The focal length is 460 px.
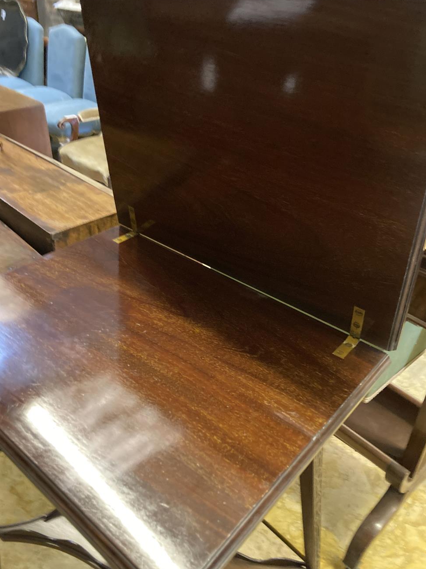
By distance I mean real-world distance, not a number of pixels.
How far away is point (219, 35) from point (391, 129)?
24cm

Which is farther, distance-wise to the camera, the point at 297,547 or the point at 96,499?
the point at 297,547

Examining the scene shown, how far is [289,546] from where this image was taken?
118 cm

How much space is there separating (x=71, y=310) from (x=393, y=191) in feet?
1.57

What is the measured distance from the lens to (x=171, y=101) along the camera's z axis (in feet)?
2.18

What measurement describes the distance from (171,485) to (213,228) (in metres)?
0.40

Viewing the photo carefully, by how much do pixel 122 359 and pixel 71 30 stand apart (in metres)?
3.53

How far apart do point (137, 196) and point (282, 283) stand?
0.32 meters

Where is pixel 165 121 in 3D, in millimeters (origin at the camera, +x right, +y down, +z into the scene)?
(-73, -247, 694)

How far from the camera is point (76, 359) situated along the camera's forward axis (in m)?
0.61

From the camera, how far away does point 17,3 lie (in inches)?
150

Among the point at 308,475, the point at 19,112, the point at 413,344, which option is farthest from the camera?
the point at 19,112

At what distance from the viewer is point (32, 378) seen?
585mm

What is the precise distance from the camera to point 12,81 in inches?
151

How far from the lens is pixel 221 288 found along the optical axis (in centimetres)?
76

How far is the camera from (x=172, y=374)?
598 millimetres

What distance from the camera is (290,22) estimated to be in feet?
1.60

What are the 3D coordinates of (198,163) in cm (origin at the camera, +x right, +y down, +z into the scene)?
(-2, -18, 69)

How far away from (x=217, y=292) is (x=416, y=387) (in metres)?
1.21

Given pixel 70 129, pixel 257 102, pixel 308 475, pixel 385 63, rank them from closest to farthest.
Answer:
pixel 385 63 < pixel 257 102 < pixel 308 475 < pixel 70 129

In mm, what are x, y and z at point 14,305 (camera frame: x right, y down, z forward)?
(-305, 33, 705)

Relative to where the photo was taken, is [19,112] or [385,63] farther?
[19,112]

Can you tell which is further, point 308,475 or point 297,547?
point 297,547
